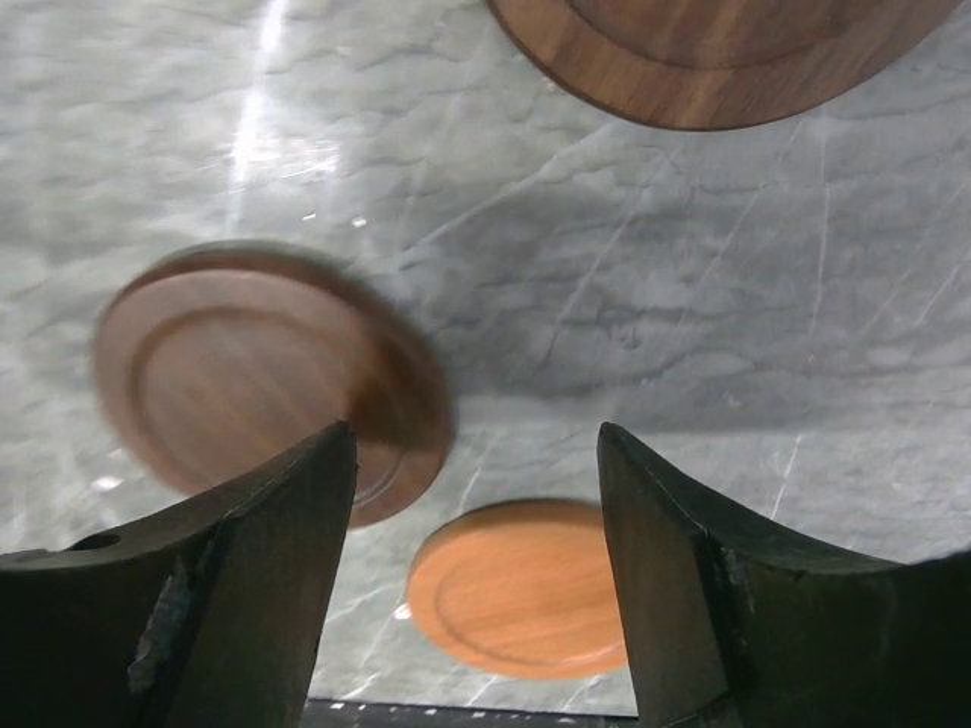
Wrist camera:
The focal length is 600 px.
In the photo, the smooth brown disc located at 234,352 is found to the left of the gripper.
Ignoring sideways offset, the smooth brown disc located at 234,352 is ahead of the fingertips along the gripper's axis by 1 cm.
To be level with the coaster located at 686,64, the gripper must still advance 2 cm.
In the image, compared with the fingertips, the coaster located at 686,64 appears higher.
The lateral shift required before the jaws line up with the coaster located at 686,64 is 4 cm to the right.
